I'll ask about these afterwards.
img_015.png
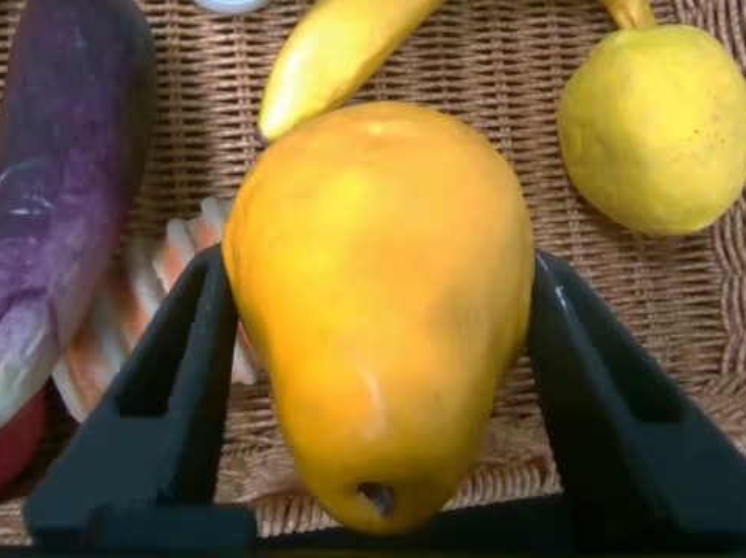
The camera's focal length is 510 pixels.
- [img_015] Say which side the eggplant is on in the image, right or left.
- left
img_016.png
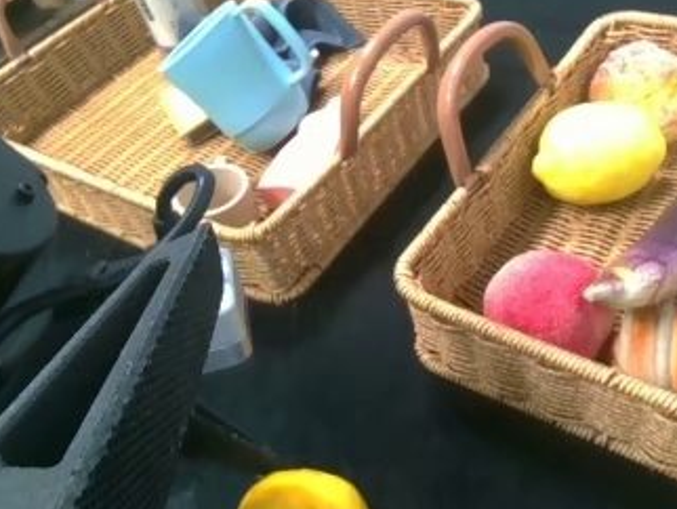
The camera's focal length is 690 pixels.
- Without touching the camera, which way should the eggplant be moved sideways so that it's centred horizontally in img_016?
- left
